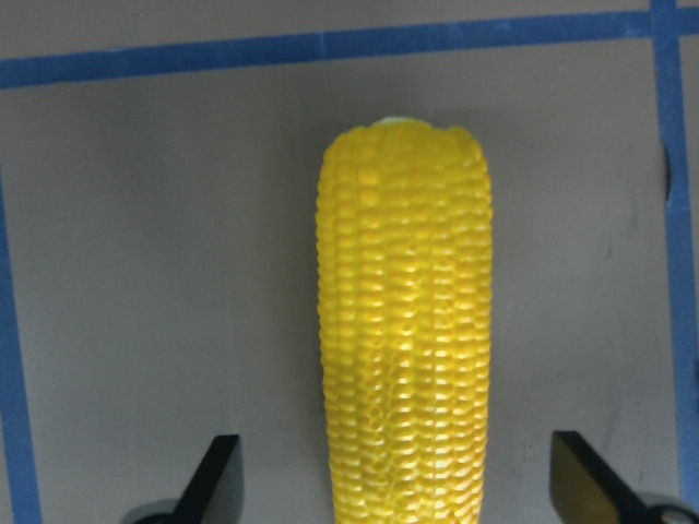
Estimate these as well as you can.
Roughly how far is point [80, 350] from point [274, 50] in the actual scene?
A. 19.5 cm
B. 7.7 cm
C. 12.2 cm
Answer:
C.
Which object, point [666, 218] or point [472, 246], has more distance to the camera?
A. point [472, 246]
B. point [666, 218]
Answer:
B.
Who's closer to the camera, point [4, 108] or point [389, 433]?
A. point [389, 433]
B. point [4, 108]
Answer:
A.
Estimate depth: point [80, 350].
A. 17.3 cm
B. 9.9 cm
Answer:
A.
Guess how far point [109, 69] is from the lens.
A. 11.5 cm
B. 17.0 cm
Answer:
B.
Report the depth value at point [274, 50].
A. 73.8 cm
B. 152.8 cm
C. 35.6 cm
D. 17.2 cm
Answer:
D.
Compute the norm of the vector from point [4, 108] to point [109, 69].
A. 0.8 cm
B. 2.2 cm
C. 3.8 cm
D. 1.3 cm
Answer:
C.
